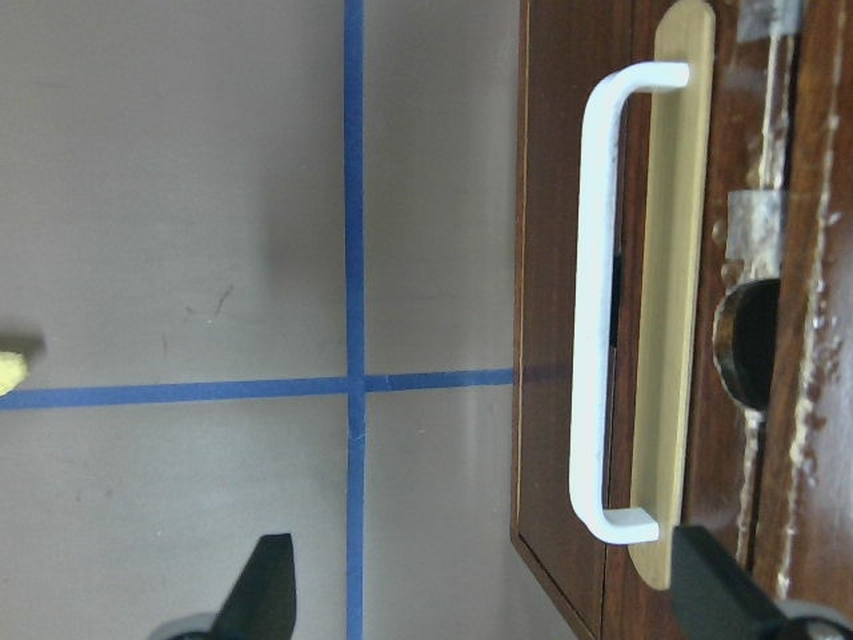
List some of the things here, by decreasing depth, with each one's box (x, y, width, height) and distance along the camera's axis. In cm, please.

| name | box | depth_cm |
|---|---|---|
| yellow object | [0, 352, 28, 44] | 29.4 |
| yellow object | [629, 0, 85, 589] | 19.9 |
| brown wooden cabinet | [512, 0, 341, 640] | 17.6 |

